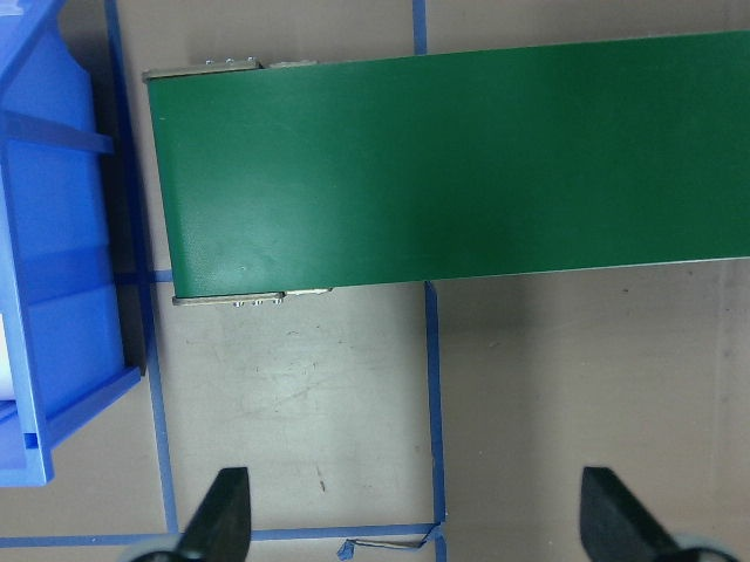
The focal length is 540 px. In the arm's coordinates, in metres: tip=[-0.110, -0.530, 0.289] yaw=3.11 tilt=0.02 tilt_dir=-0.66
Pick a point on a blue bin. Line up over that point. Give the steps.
Blue bin: at (63, 371)
Going straight down, the gripper lands at: (401, 315)
Gap right in the image ≈ -0.235 m
Gap up in the image ≈ -0.019 m
Image right, in the arm's axes = (cos(yaw), sin(yaw)) = (cos(3.11), sin(3.11)) = (-1.000, 0.032)
Image up, in the arm's axes = (-sin(yaw), cos(yaw)) = (-0.032, -1.000)
Move = gap right * image right + gap up * image up = -0.235 * (-1.000, 0.032) + (-0.019) * (-0.032, -1.000) = (0.236, 0.011) m
New position = tip + move = (-0.110, -0.530) + (0.236, 0.011) = (0.126, -0.519) m
Distance to move = sqrt(0.236^2 + 0.011^2) = 0.236 m
Lined up before the move (within 0.02 m)? 0.236 >= 0.02, so no
